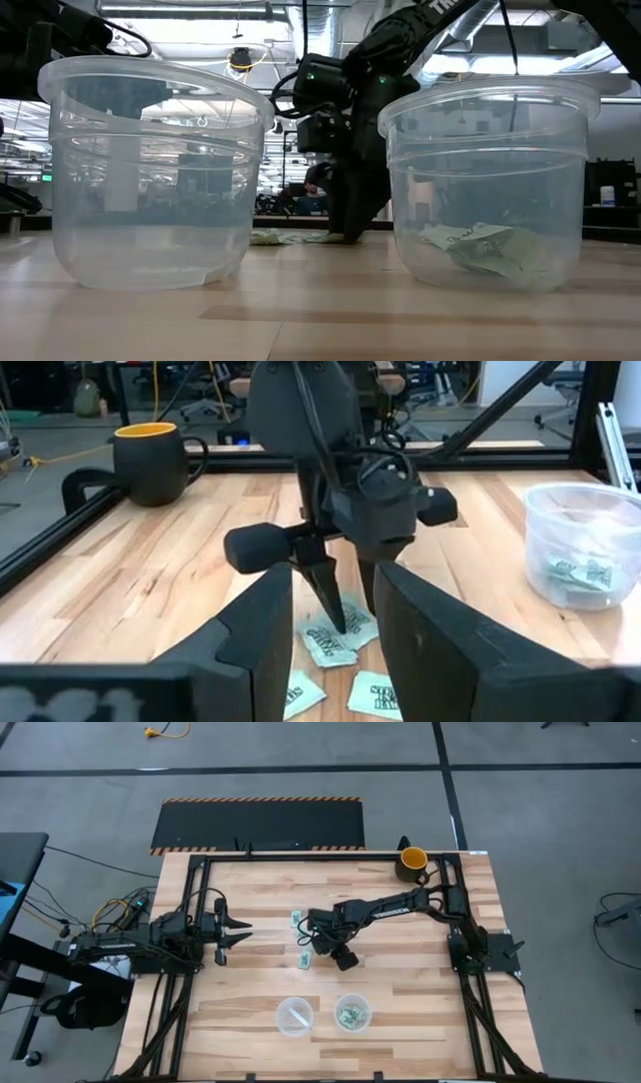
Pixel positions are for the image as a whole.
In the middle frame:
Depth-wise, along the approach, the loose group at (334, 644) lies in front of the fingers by 7.7 in.
